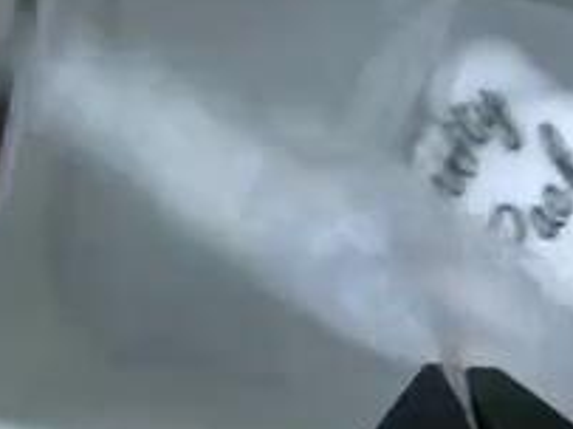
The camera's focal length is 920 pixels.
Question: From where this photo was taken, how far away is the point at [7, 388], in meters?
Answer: I'd estimate 0.194 meters.

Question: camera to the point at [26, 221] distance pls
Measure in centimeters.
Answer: Maybe 23.1 centimeters.

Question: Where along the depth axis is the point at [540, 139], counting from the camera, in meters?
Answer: Estimated at 0.234 meters.

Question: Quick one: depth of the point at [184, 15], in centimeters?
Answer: Maybe 26.0 centimeters.

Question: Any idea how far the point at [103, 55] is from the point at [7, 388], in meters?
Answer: Close to 0.099 meters.

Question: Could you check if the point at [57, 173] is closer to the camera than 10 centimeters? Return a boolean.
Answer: false

